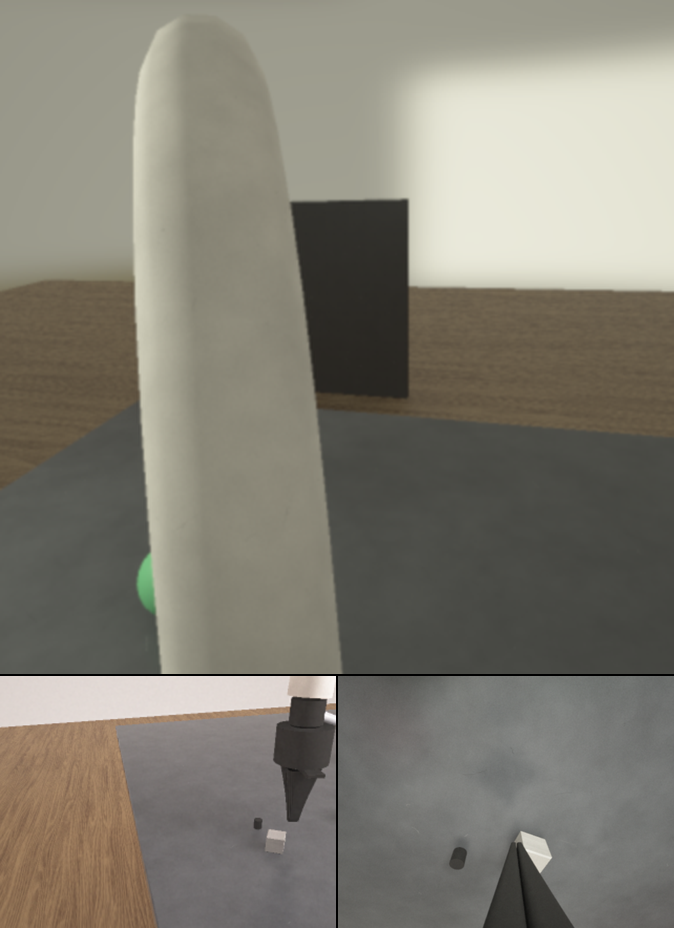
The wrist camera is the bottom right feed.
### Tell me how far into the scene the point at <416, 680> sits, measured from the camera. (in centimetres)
10.9 centimetres

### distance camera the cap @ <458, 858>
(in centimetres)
15.6 centimetres

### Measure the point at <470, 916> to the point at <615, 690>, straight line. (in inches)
11.2 inches

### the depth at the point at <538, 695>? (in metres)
0.116 metres

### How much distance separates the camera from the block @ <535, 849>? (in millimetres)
146 millimetres

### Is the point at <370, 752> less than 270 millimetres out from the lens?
Yes

